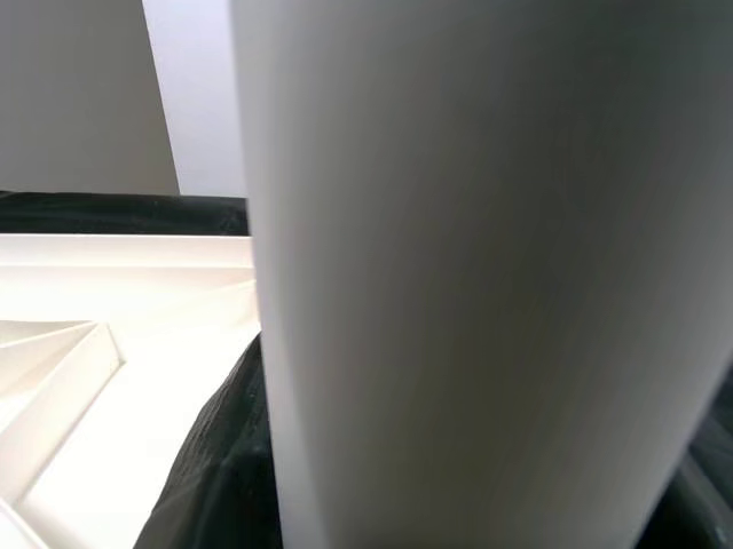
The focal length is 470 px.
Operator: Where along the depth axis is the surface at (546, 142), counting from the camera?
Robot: 4.9cm
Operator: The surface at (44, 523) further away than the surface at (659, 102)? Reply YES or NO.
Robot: YES
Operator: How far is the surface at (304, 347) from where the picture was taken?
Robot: 6.5cm
